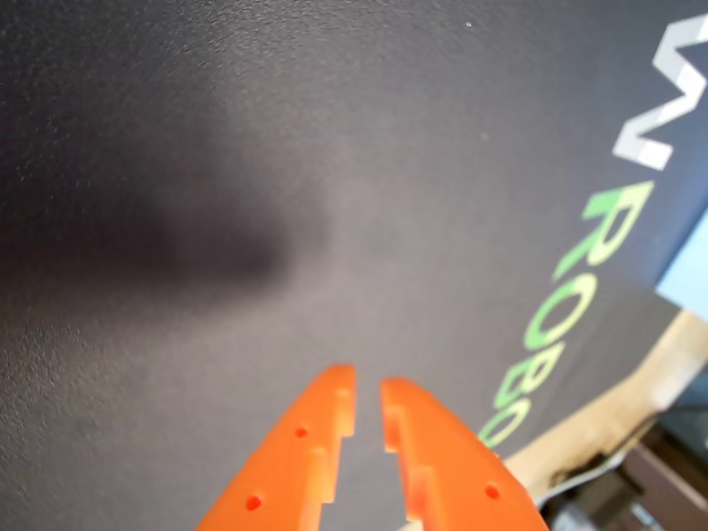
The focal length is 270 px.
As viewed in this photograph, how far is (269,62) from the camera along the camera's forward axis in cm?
10.0

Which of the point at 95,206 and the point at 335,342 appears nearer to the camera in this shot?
the point at 95,206

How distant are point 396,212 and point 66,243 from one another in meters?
0.14

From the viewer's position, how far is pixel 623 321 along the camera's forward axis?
0.42m

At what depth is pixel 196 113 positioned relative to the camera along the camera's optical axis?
0.320 feet

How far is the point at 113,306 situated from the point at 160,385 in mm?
50

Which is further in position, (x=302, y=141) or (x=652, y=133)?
(x=652, y=133)

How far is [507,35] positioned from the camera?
0.451ft

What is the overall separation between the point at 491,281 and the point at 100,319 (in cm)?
25.3

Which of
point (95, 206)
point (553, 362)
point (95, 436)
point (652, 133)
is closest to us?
point (95, 206)

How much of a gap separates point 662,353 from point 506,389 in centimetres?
58.5

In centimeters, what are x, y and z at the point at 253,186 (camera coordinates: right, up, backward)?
(-3.9, 3.4, -11.6)

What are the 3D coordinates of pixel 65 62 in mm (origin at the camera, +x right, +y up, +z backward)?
(-83, 60, -78)

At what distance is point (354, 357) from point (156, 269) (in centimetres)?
13.5

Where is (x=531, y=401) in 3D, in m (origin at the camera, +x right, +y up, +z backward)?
(0.276, -0.202, -0.406)

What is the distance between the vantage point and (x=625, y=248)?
315 millimetres

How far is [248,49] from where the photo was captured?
96 mm

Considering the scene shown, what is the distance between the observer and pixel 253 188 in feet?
0.38

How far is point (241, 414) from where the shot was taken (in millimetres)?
170

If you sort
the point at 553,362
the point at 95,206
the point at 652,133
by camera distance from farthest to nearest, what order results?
the point at 553,362, the point at 652,133, the point at 95,206

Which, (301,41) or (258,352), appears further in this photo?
(258,352)

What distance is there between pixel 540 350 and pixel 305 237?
1.156 feet

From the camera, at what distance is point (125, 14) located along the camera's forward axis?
0.08 metres
